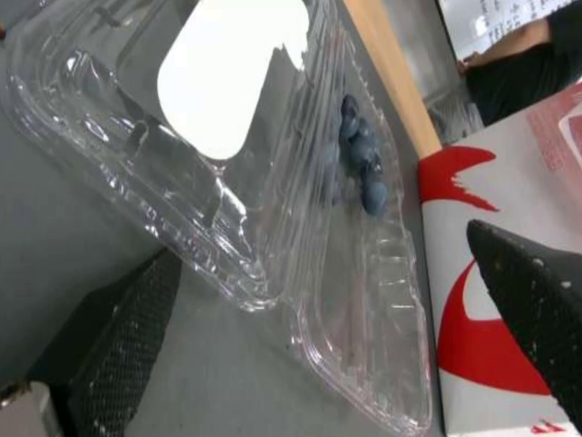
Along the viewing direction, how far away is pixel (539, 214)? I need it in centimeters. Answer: 33.6 cm.
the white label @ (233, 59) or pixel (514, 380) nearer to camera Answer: The white label @ (233, 59).
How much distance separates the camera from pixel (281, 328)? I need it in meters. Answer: 0.160 m.
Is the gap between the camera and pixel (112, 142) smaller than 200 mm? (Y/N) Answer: Y.
